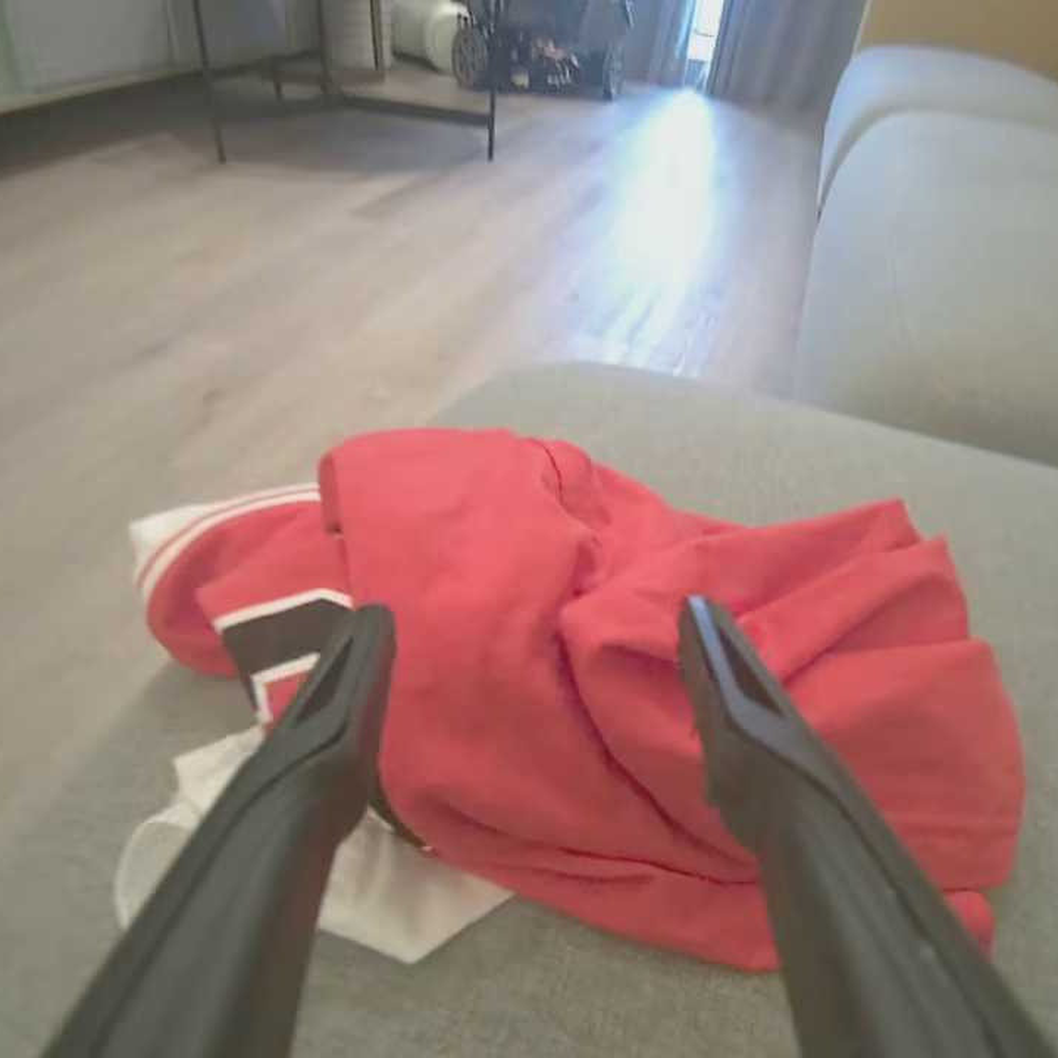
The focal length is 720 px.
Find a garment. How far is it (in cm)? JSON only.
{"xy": [528, 560], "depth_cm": 17.2}
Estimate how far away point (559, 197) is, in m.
1.82
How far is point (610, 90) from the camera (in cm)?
279.1
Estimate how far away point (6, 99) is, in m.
1.52
